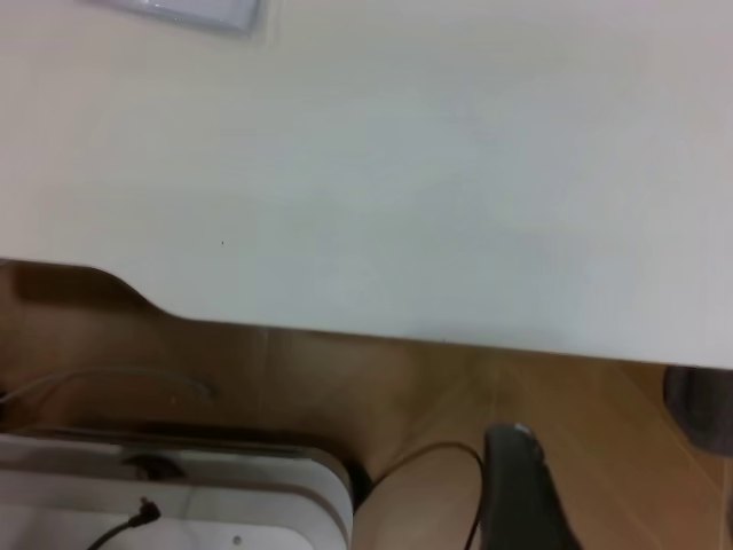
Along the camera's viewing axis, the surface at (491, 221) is 415 mm out.
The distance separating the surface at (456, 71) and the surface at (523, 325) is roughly 157 mm.
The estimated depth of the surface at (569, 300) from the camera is 415 mm.
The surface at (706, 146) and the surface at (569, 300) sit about 122 mm from each other.
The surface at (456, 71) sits 417 mm from the camera.
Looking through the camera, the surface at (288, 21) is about 417 mm away.
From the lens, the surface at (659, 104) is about 417 mm away.
